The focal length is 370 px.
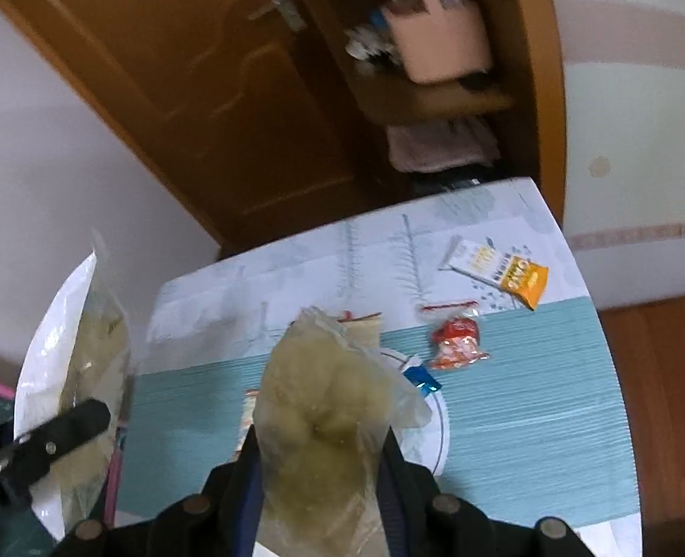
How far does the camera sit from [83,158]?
99.6 cm

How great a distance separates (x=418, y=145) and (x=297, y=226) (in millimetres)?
824

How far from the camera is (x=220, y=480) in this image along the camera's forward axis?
0.274 feet

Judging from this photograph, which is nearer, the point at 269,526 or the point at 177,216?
the point at 269,526

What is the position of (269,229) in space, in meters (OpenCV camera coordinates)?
(-0.326, -0.225, 1.626)

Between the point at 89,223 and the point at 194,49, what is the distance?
0.669 m

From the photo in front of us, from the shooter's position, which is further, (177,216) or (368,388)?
(177,216)

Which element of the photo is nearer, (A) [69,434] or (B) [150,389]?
(A) [69,434]

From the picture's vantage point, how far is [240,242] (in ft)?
5.582

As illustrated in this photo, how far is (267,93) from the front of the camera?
110.6 centimetres

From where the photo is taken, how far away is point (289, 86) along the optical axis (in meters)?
1.090

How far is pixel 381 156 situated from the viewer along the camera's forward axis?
4.315 ft

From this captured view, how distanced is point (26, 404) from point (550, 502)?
375 millimetres

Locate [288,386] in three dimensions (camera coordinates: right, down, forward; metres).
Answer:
(-0.017, 0.034, 0.112)

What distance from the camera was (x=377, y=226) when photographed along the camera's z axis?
507 mm

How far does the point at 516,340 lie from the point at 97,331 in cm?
35.4

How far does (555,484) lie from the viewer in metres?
0.242
